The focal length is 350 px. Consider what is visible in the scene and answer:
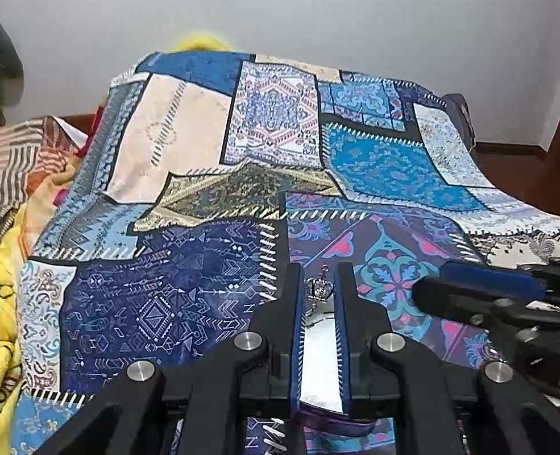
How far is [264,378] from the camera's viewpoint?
7.5cm

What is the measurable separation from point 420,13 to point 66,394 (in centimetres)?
168.4

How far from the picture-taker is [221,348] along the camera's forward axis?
81 mm

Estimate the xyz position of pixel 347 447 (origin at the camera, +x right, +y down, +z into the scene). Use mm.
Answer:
(38, 145, 191)

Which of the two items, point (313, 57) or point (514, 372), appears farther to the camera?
point (313, 57)

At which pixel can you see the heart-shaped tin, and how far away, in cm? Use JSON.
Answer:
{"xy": [320, 365], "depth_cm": 21.8}

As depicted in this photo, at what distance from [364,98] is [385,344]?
72.1cm

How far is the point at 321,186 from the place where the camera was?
16.68 inches

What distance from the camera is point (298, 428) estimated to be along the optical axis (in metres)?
0.202

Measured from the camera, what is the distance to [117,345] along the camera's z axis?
0.805ft

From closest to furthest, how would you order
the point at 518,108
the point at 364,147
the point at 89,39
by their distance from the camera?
1. the point at 364,147
2. the point at 89,39
3. the point at 518,108

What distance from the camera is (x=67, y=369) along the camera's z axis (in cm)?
24.9

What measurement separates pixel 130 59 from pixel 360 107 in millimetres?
1071

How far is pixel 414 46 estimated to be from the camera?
1.349m

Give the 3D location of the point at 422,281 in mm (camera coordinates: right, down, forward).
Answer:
(67, 27, 156)

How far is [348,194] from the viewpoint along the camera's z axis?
42.2cm

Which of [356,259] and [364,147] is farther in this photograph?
[364,147]

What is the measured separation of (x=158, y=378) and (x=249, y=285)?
21.4 centimetres

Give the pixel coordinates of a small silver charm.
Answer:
(320, 288)
